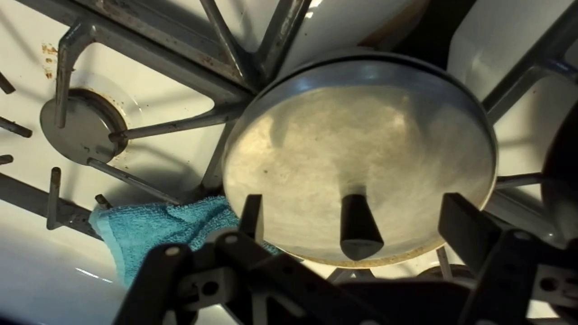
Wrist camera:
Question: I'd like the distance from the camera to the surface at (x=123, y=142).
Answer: 11.9 in

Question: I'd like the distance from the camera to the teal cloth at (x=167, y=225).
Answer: 11.3 in

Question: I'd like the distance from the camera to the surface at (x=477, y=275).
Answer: 5.1 in

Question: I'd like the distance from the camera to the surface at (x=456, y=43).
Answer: 8.6 in

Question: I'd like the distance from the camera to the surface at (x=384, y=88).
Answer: 5.6 in

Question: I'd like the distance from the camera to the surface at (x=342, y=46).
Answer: 8.9 in

